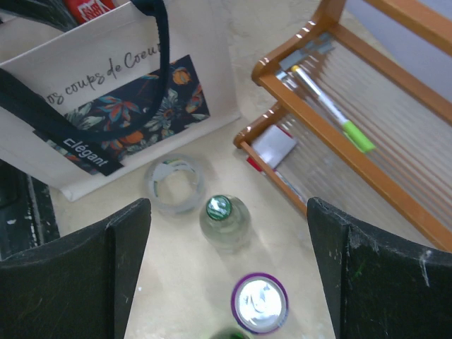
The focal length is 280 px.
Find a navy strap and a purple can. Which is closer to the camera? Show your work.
Navy strap: pixel (18, 99), depth ≈ 25.5 cm
Purple can: pixel (259, 301), depth ≈ 30.1 cm
Compare the depths: 25.5 < 30.1
Closer to the camera: navy strap
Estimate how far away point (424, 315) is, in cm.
6.3
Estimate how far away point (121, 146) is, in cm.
41.1
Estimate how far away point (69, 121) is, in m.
0.309
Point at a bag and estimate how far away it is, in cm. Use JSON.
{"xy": [116, 104], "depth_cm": 31.9}
